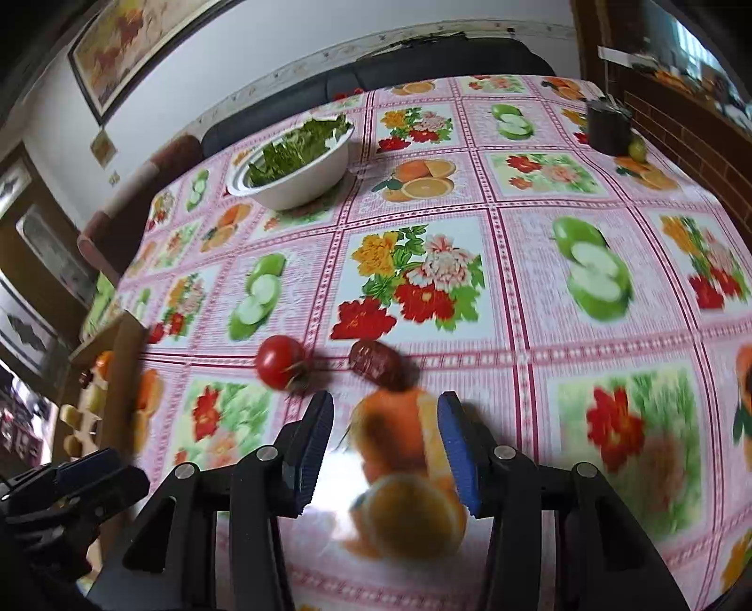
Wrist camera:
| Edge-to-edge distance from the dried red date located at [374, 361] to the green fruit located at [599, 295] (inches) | 4 |
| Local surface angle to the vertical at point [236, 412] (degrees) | 90 |
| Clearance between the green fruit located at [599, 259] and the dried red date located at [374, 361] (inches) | 5 |
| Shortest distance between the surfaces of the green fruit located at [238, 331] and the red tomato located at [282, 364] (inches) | 2 |
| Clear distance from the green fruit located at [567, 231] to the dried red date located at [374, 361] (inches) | 5 |
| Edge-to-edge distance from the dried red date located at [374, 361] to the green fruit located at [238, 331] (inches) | 4 |
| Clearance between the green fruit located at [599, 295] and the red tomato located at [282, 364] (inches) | 6 |
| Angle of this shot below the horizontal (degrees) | 50 |
